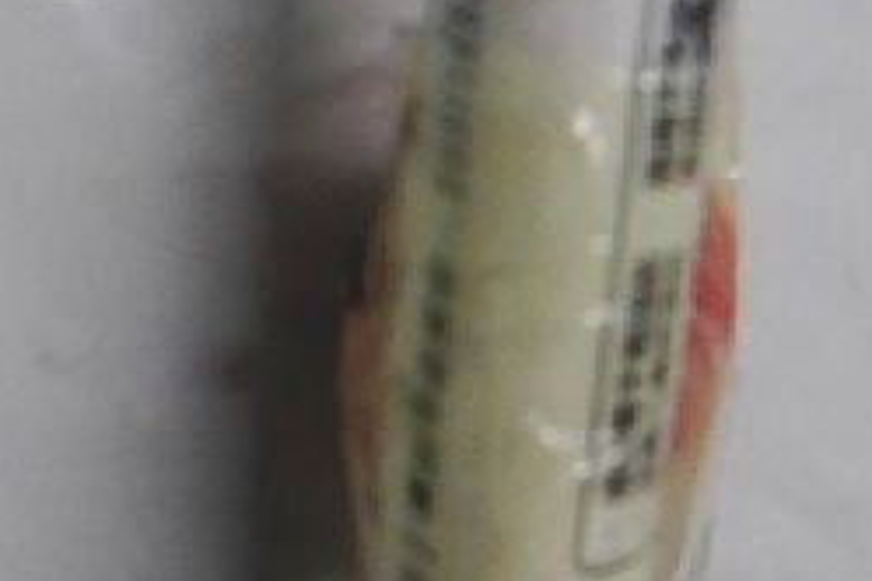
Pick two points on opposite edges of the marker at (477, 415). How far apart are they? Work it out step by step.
Physical span ≈ 2.0 cm
Edge pixels: (347, 396), (707, 449)
Apparent span = √((707 - 347)² + (449 - 396)²) = 364 px
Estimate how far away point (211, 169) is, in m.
0.099
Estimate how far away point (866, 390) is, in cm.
11.4
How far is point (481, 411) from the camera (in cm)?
7.9
